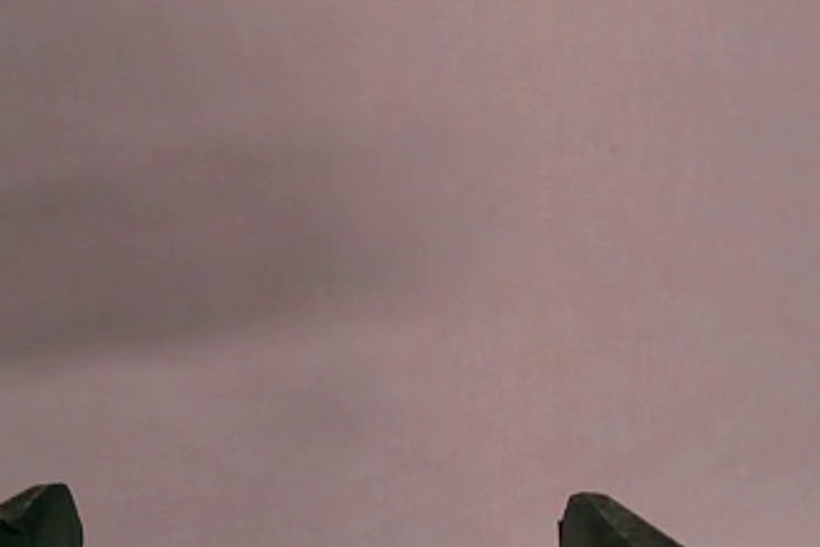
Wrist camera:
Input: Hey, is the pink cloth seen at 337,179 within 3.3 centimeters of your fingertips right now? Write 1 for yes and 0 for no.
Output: 0
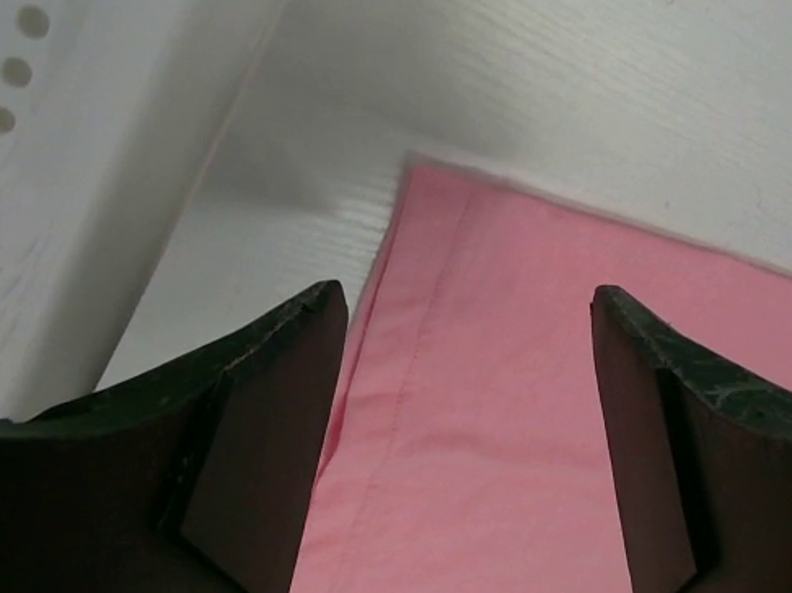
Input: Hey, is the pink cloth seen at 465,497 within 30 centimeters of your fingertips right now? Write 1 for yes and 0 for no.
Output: 1
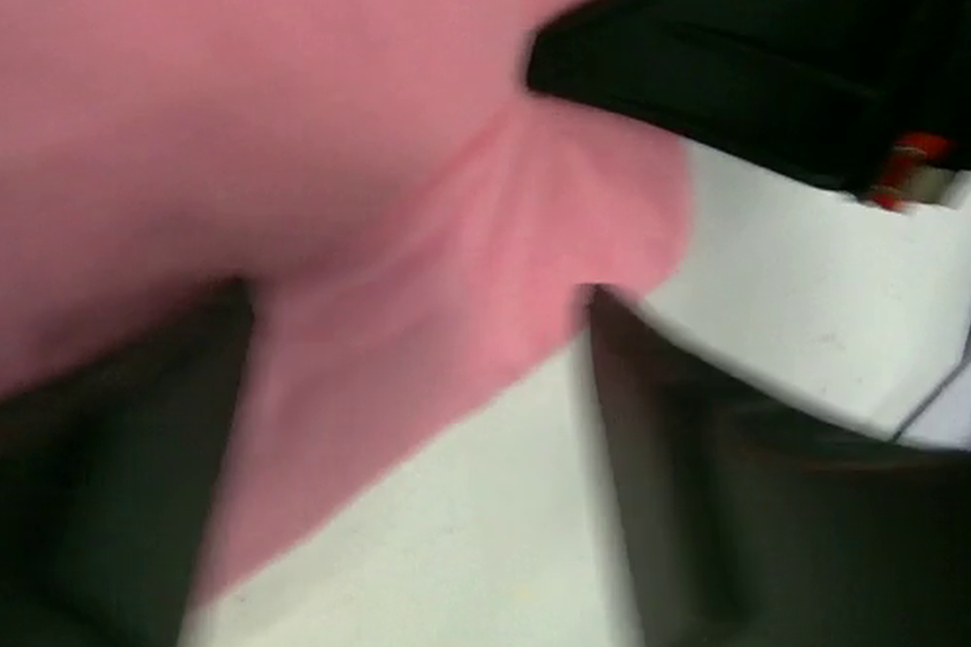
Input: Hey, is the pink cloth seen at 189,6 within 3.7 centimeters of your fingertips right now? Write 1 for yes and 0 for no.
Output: 0
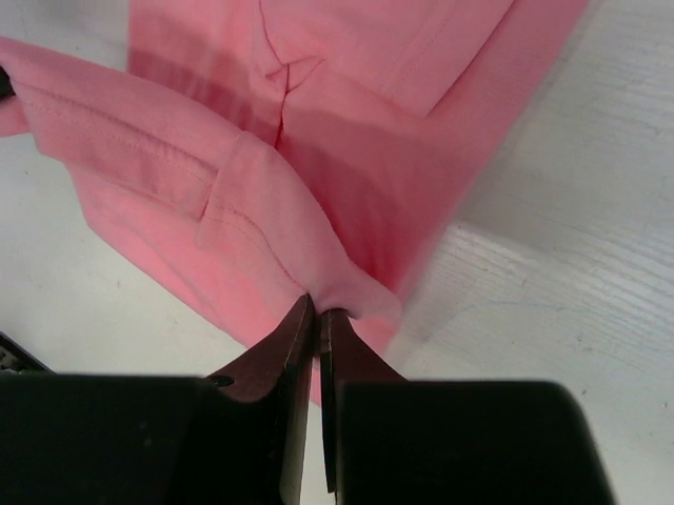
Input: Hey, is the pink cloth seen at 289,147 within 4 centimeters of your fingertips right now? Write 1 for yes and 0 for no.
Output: 0
